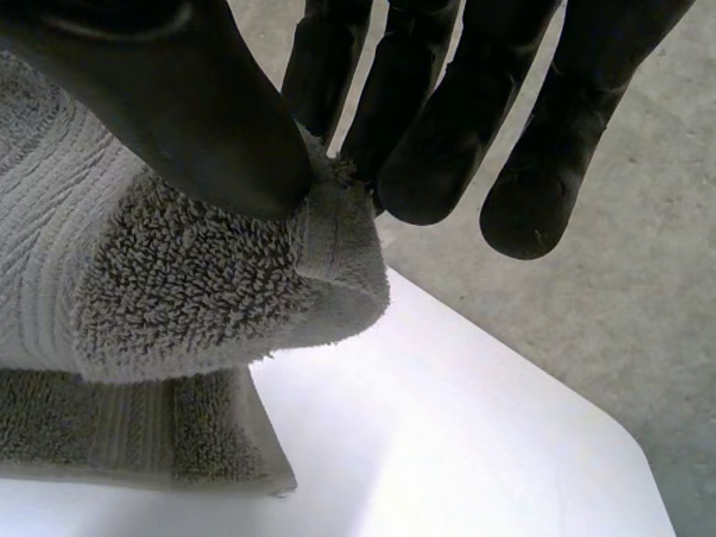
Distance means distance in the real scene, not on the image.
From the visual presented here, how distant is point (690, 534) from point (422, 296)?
1.419ft

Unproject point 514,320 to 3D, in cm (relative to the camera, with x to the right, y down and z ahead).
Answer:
(18.4, 6.1, 65.3)

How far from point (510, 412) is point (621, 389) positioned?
0.21 metres

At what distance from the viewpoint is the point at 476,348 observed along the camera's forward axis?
0.60 metres

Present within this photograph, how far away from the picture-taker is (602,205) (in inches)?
23.39

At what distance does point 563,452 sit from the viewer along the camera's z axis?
500 mm

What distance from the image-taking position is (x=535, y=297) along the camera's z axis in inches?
25.16

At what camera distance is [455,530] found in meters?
0.33

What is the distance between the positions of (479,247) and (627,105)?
8.35 inches

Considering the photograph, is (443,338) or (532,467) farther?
(443,338)

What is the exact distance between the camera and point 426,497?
0.35m

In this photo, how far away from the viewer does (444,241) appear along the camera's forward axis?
650 mm

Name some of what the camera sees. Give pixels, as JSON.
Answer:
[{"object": "grey towel", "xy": [90, 265]}]

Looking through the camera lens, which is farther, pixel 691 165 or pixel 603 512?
pixel 691 165

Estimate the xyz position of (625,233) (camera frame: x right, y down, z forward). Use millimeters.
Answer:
(289, -38, 595)

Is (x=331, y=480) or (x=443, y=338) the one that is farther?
(x=443, y=338)

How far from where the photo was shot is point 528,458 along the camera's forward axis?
45.5 cm

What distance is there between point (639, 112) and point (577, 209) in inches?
4.54
